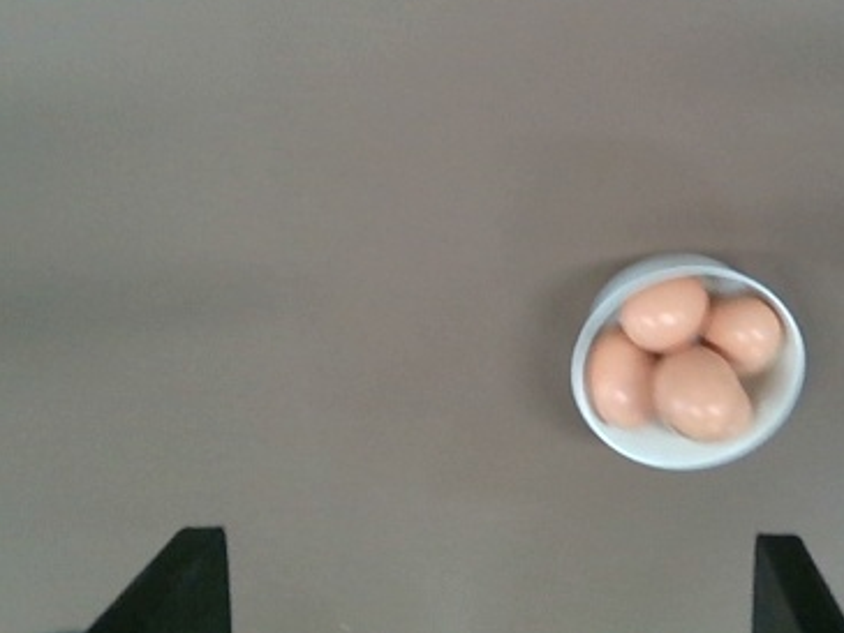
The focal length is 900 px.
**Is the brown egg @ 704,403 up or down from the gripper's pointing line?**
down

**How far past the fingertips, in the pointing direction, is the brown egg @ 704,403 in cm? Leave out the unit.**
26.5

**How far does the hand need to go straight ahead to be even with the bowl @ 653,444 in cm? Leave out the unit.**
31.5

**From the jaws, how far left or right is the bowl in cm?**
6.6 to the right

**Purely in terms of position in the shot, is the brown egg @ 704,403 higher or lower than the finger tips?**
Higher.

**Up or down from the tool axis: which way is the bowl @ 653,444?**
down

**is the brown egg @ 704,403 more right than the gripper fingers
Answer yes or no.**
Yes.

